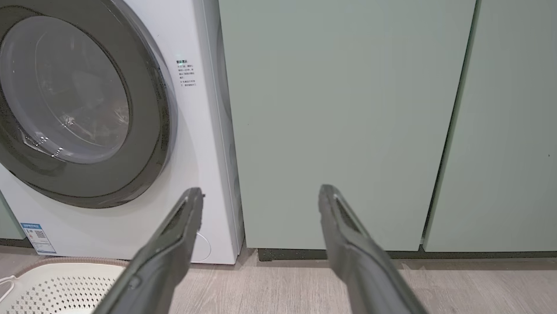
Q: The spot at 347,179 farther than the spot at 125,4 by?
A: 6.2 inches.
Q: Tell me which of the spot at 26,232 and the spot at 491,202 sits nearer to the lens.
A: The spot at 491,202.
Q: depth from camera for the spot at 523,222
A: 26.4 inches.
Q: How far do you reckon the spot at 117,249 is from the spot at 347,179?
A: 25.6 inches.
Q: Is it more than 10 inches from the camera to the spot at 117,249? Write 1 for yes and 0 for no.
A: 1
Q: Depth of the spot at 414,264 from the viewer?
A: 31.2 inches.
